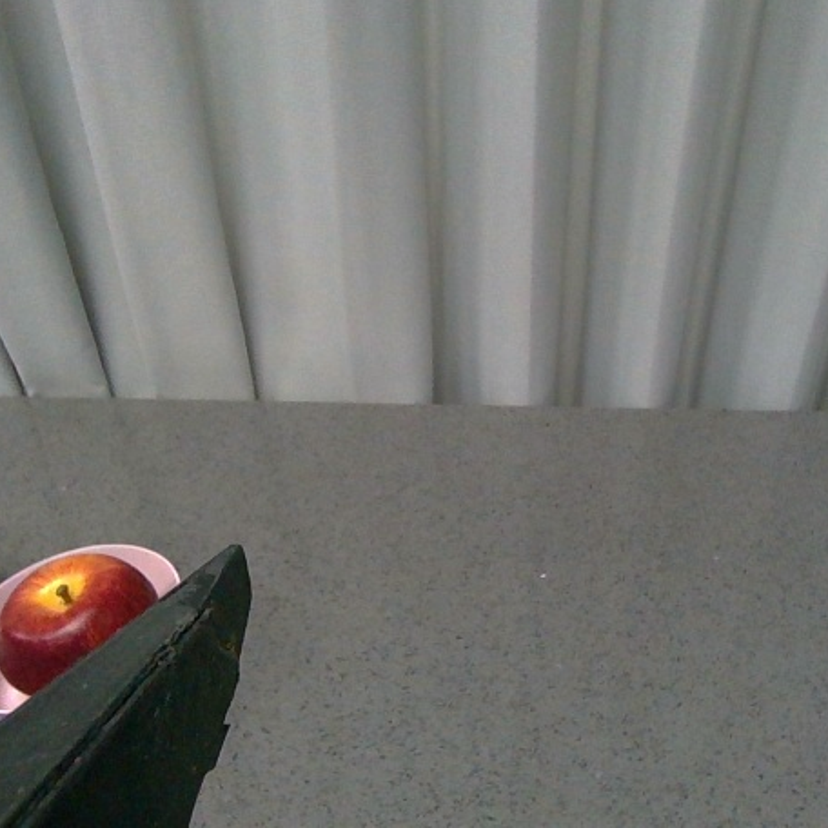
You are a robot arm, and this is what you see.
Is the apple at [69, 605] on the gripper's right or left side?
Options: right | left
left
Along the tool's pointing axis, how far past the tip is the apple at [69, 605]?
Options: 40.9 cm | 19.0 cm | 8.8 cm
19.0 cm
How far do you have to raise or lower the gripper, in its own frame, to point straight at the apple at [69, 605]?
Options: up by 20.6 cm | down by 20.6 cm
down by 20.6 cm
